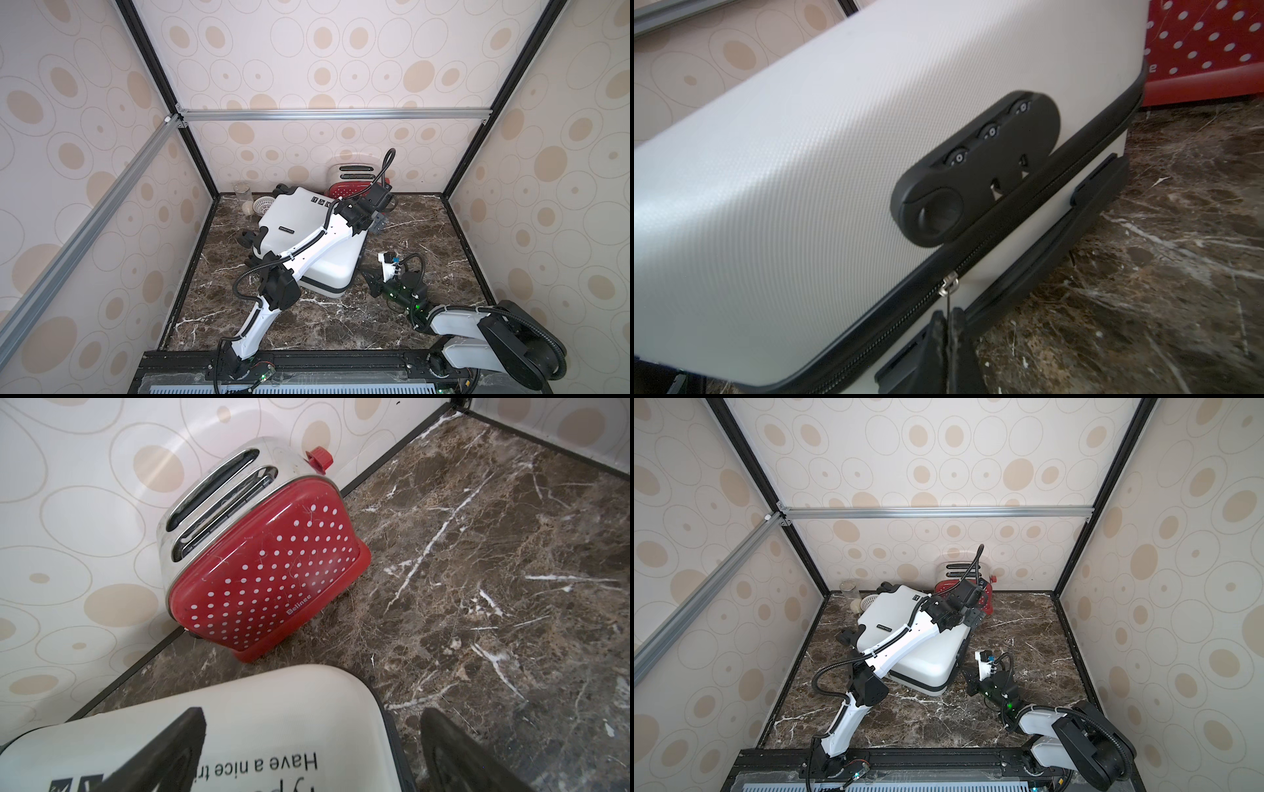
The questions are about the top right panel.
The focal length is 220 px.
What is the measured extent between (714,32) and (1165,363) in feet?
2.867

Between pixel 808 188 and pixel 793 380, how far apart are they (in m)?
0.084

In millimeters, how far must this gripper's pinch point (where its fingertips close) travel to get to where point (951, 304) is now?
32

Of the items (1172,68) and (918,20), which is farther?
(1172,68)

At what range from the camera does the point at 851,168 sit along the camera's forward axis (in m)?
0.080

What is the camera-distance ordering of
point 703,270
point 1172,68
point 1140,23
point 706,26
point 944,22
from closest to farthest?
point 703,270, point 944,22, point 1140,23, point 1172,68, point 706,26

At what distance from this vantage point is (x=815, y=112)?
0.272 ft

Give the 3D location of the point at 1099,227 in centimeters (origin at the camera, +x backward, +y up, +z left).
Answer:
(-20.9, -2.9, -14.4)

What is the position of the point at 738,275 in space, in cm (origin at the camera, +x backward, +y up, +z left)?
(-7.5, -2.6, 7.1)

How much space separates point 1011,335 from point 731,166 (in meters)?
0.203

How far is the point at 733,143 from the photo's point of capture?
0.274 ft

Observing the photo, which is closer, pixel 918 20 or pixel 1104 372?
pixel 918 20

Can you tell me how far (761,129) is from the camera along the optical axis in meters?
0.085

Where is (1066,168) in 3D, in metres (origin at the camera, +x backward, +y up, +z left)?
(-0.134, 0.015, -0.072)

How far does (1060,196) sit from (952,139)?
96 millimetres

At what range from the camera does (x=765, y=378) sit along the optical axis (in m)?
0.095

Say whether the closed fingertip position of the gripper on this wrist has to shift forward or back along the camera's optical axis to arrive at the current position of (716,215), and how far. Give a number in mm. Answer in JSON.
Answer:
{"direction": "back", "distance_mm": 26}

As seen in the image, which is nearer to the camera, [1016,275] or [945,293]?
[945,293]

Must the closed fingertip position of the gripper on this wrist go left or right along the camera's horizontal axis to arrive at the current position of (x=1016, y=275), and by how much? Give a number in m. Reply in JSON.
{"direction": "right", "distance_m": 0.046}

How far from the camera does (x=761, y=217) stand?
0.073m

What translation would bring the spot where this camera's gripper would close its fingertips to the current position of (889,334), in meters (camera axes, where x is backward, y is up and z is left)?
(-0.013, -0.013, 0.029)

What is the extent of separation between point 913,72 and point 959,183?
0.145 ft

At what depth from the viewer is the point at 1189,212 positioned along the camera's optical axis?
18.6 centimetres

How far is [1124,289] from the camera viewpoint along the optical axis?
0.170 m

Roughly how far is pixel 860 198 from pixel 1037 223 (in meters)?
0.116

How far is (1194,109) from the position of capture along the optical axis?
251 millimetres

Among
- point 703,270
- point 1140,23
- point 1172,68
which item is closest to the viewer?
point 703,270
